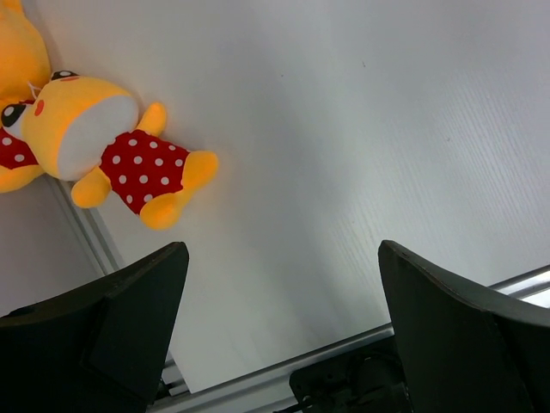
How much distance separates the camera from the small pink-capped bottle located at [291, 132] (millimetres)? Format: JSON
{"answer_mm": null}
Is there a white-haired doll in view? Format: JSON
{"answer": false}
